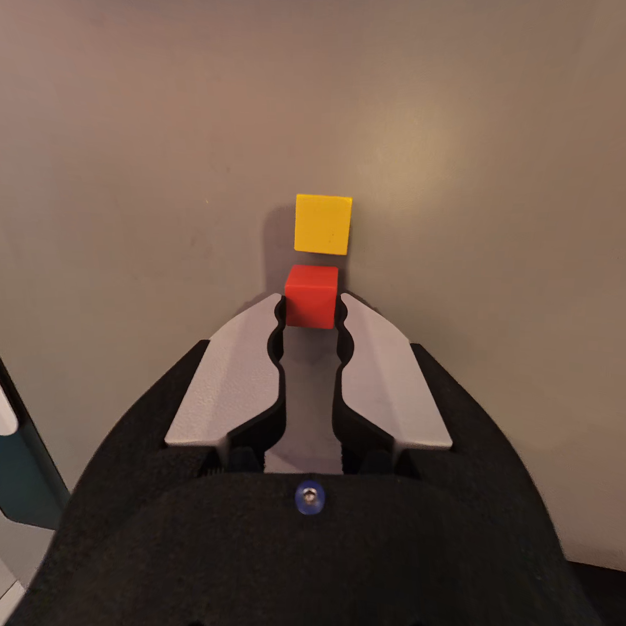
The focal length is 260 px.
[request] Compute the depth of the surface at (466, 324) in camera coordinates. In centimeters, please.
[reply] 15.4 centimeters
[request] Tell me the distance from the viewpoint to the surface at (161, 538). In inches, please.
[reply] 1.7 inches
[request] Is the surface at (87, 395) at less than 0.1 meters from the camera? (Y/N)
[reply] N
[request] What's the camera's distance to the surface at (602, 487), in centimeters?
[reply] 18.4 centimeters
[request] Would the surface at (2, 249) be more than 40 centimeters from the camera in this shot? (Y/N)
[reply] N
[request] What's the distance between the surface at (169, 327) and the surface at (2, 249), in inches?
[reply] 4.8 inches
